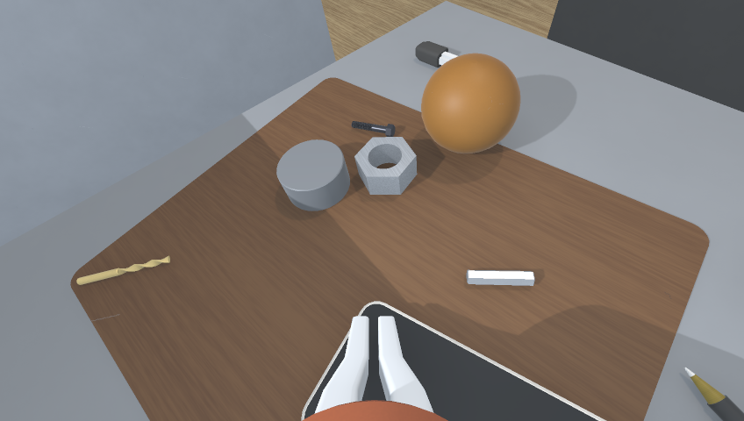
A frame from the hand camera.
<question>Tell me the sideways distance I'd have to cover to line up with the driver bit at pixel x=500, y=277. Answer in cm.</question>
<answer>7.2 centimetres to the right or so.</answer>
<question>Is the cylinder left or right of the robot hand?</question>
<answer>Left, judging by the image.</answer>
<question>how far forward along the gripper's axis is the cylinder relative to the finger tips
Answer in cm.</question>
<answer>Approximately 8.0 centimetres.</answer>
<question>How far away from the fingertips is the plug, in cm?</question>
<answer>Distance is 25.8 centimetres.</answer>
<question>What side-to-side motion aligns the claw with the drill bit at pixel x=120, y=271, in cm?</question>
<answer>17.6 centimetres to the left.</answer>
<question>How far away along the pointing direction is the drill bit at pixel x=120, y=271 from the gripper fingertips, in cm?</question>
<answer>6.2 centimetres ahead.</answer>
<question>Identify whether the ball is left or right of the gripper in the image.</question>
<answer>Right, I think.</answer>
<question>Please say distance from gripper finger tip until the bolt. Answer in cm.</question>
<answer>Looks like 16.3 centimetres.</answer>
